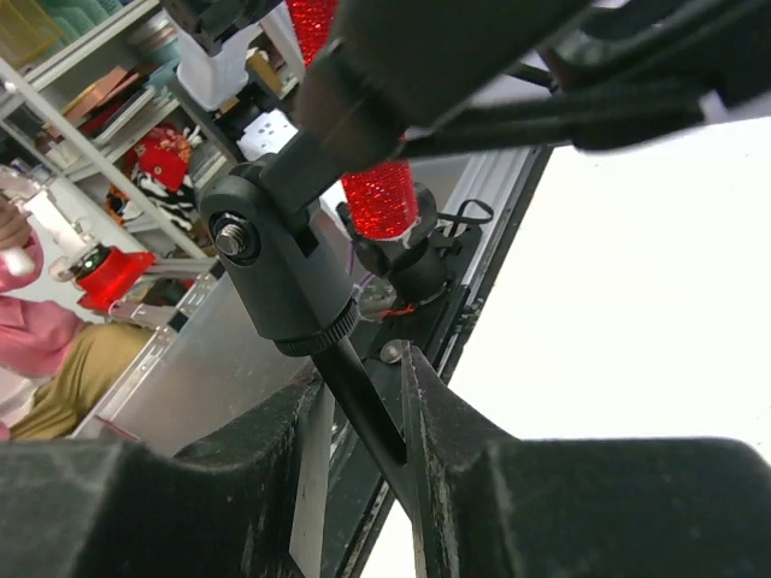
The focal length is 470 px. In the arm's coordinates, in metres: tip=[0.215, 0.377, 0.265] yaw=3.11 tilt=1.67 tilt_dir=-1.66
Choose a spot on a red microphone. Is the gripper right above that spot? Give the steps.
Red microphone: at (378, 193)
Going straight down, the gripper lands at: (561, 573)
Offset right in the image ~ -0.007 m
Offset up in the image ~ 0.125 m
Image right, in the arm's axes = (cos(yaw), sin(yaw)) = (cos(3.11), sin(3.11)) = (-1.000, 0.032)
Image up, in the arm's axes = (-sin(yaw), cos(yaw)) = (-0.032, -1.000)
Move = offset right * image right + offset up * image up = -0.007 * (-1.000, 0.032) + 0.125 * (-0.032, -1.000) = (0.003, -0.125) m
New position = tip + move = (0.215, 0.377) + (0.003, -0.125) = (0.218, 0.252) m
Length of the move = sqrt(0.003**2 + (-0.125)**2) = 0.125 m
Lined up (within 0.02 m)? 0.125 >= 0.02, so no
